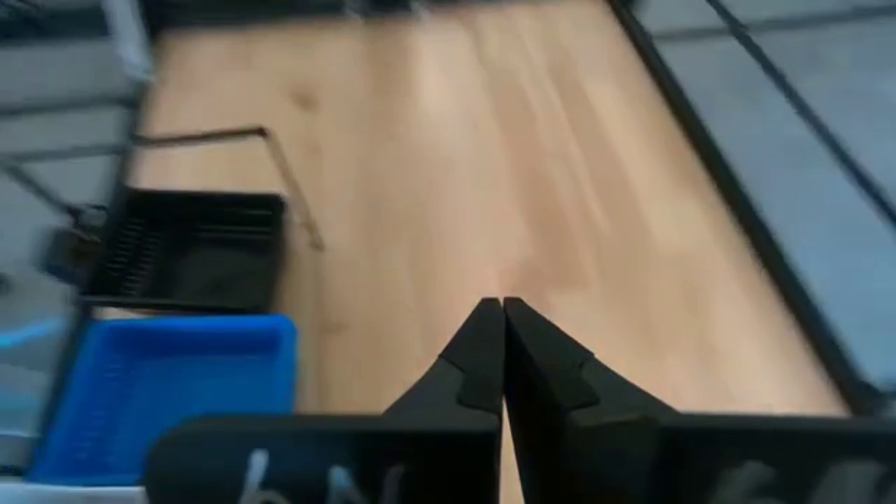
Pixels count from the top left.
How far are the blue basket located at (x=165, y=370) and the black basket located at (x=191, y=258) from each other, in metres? approximately 0.110 m
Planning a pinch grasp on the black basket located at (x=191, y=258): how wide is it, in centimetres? approximately 16.1 cm
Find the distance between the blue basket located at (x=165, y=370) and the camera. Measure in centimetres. approximately 38.7 cm
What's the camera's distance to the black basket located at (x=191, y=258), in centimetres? approximately 44.1 cm
